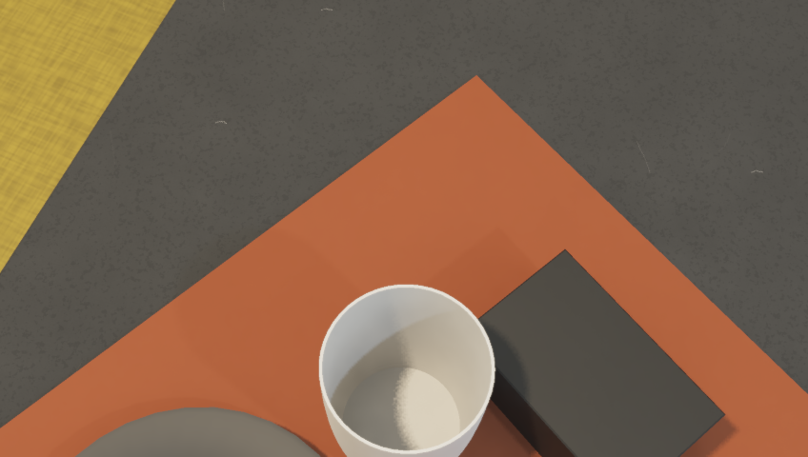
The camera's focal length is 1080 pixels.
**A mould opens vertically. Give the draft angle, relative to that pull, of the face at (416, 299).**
0 deg

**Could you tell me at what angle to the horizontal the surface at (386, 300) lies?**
90 deg

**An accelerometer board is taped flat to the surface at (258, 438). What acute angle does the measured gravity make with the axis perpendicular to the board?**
15 deg

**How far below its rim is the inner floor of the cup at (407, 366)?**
0.10 metres

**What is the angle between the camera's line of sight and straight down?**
25 deg

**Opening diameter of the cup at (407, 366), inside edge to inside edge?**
0.08 metres

